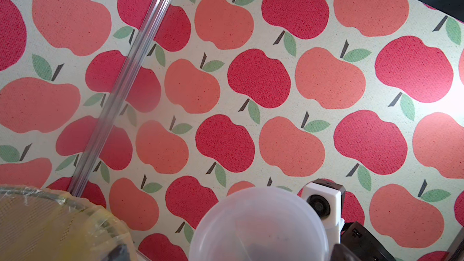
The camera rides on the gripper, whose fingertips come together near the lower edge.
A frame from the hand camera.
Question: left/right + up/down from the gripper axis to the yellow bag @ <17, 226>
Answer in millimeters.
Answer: left: 276 mm, down: 152 mm

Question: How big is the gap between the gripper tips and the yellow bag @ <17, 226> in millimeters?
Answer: 346 mm

